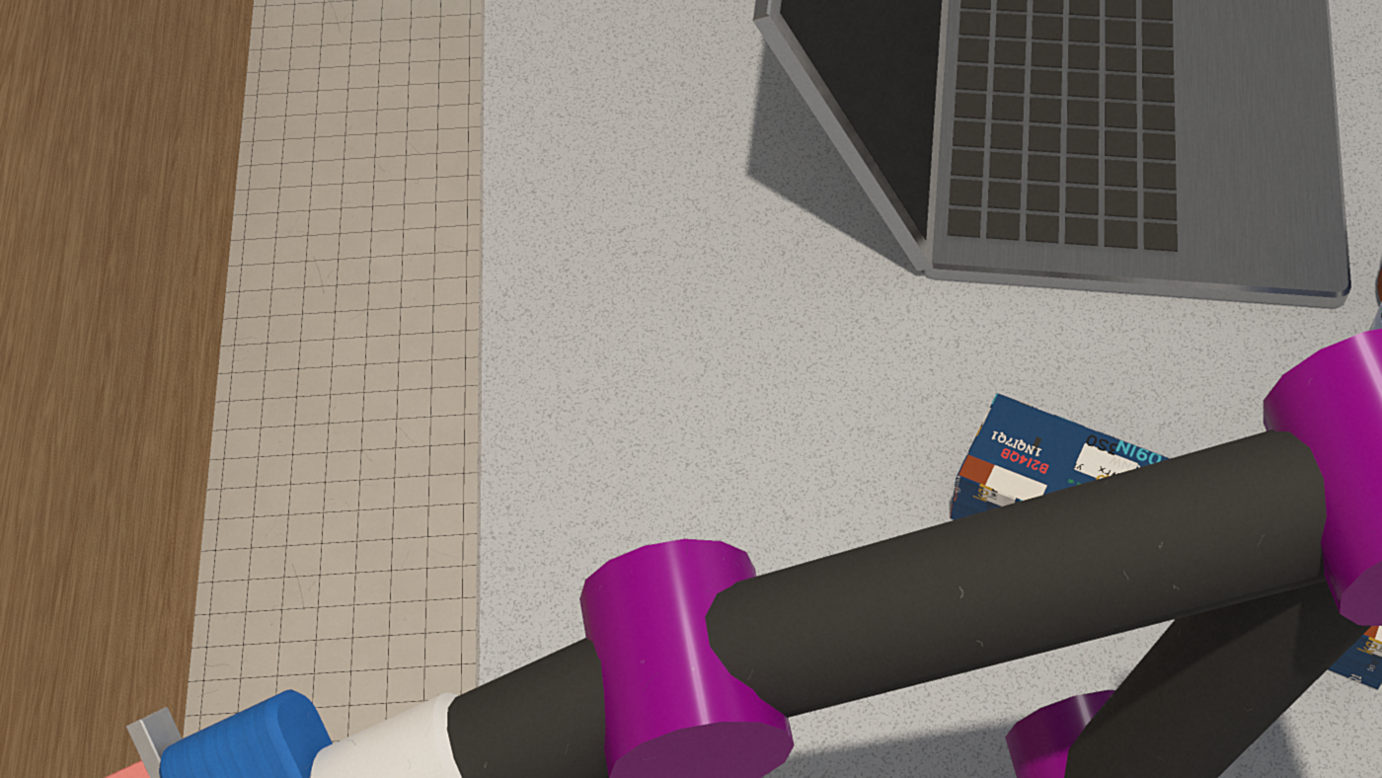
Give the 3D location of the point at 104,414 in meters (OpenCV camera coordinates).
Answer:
(-0.427, 0.018, 1.414)

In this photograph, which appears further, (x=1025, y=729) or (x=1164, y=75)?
(x=1164, y=75)

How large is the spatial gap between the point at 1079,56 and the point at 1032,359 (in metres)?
0.184

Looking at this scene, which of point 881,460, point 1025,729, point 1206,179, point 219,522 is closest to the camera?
point 1025,729

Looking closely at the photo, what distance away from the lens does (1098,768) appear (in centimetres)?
63.6

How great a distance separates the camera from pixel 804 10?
0.844 metres

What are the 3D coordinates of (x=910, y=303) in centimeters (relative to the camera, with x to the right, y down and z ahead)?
(10.7, -4.2, 94.5)

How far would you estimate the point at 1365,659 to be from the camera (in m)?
0.811

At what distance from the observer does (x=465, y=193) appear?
1861mm

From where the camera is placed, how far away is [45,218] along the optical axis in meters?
1.313

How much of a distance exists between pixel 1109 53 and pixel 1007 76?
0.182 feet

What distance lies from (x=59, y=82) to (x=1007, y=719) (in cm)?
86.3

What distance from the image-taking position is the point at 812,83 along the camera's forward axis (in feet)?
2.760

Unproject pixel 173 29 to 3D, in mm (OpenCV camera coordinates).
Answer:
(-448, -311, 1679)

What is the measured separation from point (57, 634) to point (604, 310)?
1.777 feet

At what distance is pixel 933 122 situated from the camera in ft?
3.208

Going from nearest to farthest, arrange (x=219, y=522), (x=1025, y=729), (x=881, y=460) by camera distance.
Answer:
(x=1025, y=729)
(x=881, y=460)
(x=219, y=522)

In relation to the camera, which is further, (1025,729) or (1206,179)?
(1206,179)

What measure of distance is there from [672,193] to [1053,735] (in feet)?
1.343

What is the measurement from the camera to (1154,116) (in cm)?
98.6

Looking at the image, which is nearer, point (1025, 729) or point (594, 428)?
point (1025, 729)

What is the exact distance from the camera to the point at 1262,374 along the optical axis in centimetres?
91.5

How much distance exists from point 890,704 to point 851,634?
11.90 inches
